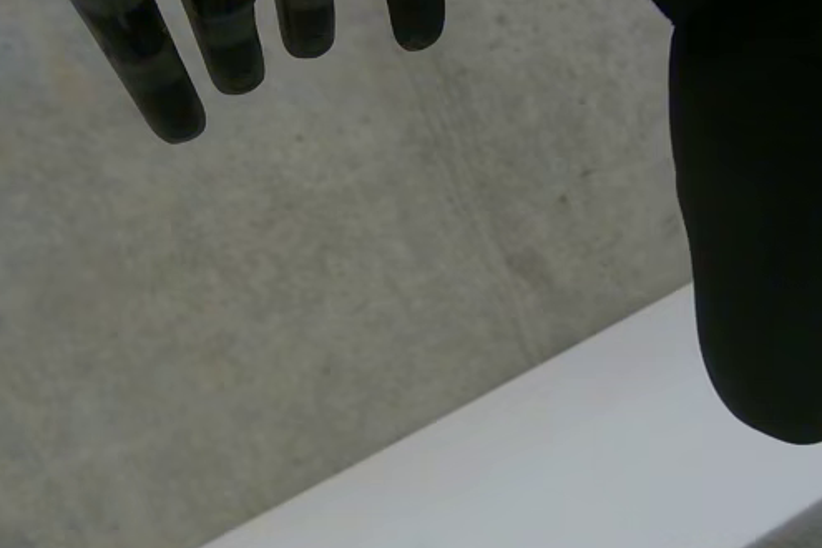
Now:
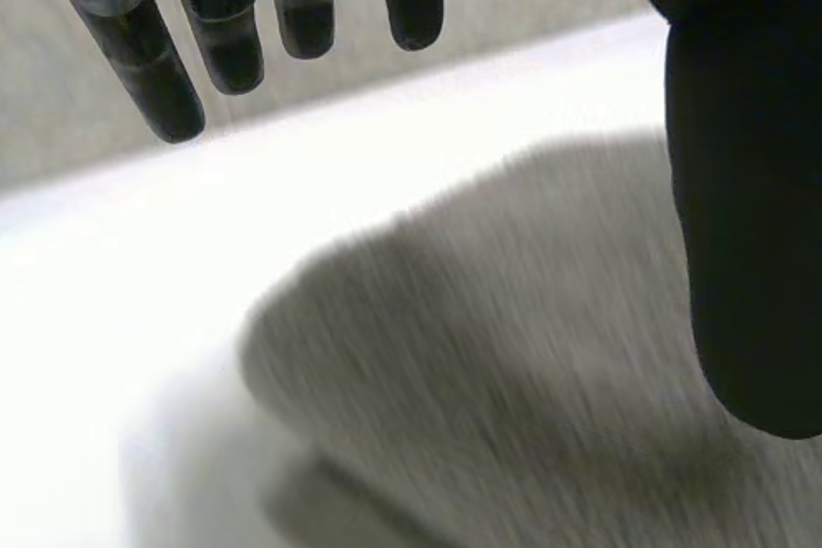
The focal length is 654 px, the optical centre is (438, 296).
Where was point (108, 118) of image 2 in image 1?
[442, 375]
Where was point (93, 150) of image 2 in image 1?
[432, 405]
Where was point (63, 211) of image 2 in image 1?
[436, 471]
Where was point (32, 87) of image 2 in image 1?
[384, 361]
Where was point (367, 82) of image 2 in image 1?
[653, 295]
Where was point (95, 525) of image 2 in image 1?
out of view
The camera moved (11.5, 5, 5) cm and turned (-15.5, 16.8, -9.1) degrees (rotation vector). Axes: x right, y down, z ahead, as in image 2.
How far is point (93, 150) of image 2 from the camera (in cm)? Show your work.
In image 1: (432, 405)
Lens distortion: small
With the camera's turn undone = (432, 405) rotated by (15.5, -16.8, 9.1) degrees = (231, 209)
Disparity in x = 231 - 93 = 138 px
Pixels from centre = 231 - 438 = -207 px
Depth = (focal length × move right - pixels from centre × move ahead) / disparity = (654 × 11.5 - (-207) × 5) / 138 = (7521 - (-1035)) / 138 = 8556 / 138 = 62.0 cm
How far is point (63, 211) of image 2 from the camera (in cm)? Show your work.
In image 1: (436, 471)
Lens distortion: small
With the camera's turn undone = (436, 471) rotated by (15.5, -16.8, 9.1) degrees = (227, 275)
Disparity in x = 227 - 63 = 164 px
Pixels from centre = 227 - 438 = -211 px
Depth = (focal length × move right - pixels from centre × move ahead) / disparity = (654 × 11.5 - (-211) × 5) / 164 = (7521 - (-1055)) / 164 = 8576 / 164 = 52.3 cm
